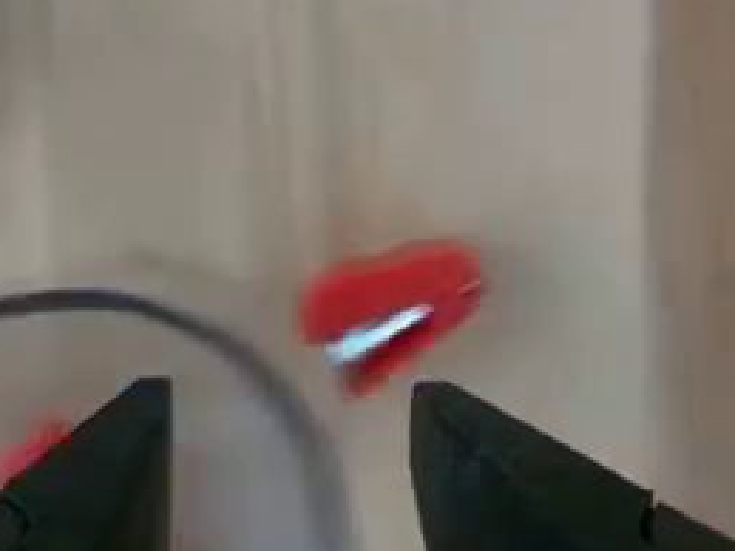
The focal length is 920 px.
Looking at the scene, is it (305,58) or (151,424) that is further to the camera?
(305,58)

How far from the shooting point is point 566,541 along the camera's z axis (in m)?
0.073

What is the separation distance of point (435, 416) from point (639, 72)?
140mm

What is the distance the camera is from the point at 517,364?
0.725ft

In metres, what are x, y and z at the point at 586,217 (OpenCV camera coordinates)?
(0.048, -0.013, 0.218)

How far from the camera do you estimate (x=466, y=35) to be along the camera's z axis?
209 millimetres

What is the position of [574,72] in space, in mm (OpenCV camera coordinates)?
(44, -45, 213)

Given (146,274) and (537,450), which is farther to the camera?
(146,274)

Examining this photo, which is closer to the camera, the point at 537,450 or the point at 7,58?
the point at 537,450

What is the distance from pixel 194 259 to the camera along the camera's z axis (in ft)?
0.686

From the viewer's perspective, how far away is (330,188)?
0.210 metres

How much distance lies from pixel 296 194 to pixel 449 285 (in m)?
0.041

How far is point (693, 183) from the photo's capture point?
219mm

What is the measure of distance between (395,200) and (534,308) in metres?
0.041

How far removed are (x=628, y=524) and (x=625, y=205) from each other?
151 mm

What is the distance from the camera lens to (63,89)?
20.1 centimetres

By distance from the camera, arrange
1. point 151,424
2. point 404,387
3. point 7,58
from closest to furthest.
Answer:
point 151,424 < point 7,58 < point 404,387

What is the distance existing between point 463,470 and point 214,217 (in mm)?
129

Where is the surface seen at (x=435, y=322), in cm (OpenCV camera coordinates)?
(1.4, 1.0, 20.0)

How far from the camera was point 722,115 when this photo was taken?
0.218 meters

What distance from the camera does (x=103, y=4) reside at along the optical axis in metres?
0.199

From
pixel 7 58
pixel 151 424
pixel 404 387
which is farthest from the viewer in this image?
pixel 404 387

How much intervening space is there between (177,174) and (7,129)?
40mm
